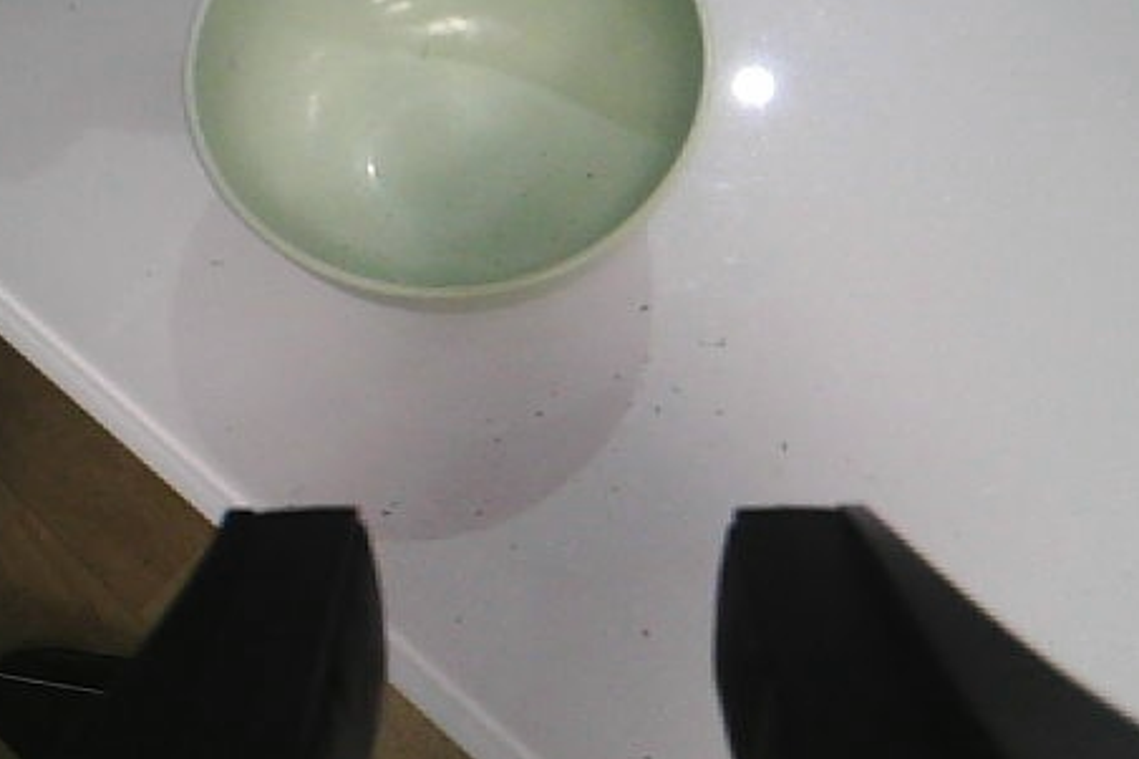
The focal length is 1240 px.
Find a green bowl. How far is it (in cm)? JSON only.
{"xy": [444, 69], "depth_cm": 36.4}
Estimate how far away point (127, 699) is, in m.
0.09
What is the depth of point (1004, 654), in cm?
8.5
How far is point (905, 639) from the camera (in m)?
0.09
